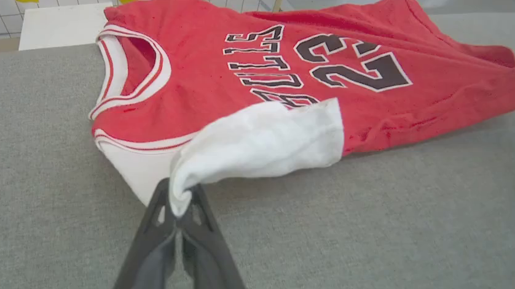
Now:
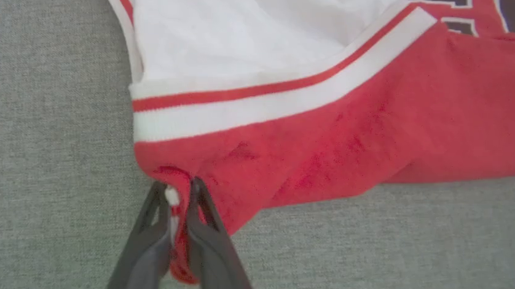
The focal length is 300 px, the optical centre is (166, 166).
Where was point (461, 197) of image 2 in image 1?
out of view
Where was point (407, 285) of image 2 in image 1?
out of view
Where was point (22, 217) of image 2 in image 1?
out of view
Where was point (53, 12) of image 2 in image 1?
[90, 222]
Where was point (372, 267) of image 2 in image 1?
out of view
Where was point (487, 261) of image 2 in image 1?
out of view
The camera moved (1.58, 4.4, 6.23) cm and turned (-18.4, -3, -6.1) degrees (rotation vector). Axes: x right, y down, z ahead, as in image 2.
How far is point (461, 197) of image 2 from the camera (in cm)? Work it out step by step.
Same point in image 1: out of view, so can't triangulate
Depth by eye ~ 13.3 cm
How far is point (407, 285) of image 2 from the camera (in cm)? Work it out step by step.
Same point in image 1: out of view, so can't triangulate
Depth by eye ~ 12.7 cm
